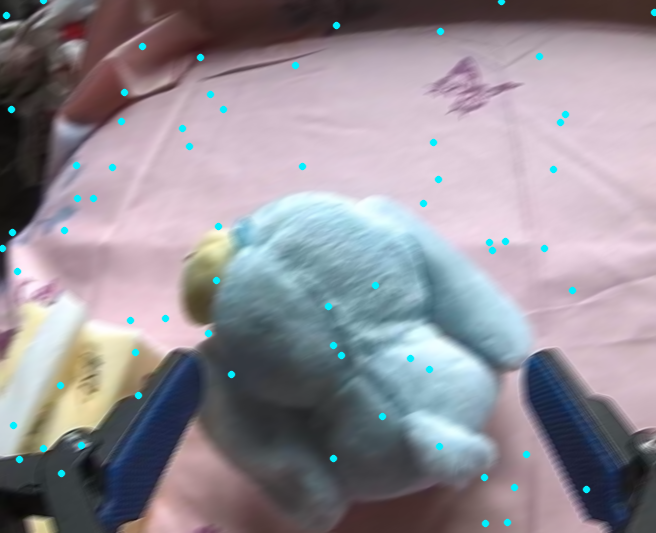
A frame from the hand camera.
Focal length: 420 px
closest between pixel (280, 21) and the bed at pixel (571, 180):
the bed at pixel (571, 180)
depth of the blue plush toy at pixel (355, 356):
10.1 centimetres
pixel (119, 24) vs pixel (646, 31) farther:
pixel (119, 24)
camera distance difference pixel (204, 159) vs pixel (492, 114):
4.9 centimetres
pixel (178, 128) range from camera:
29.6 centimetres
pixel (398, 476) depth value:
10.1 centimetres
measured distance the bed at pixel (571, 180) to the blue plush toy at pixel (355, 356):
15.3 centimetres
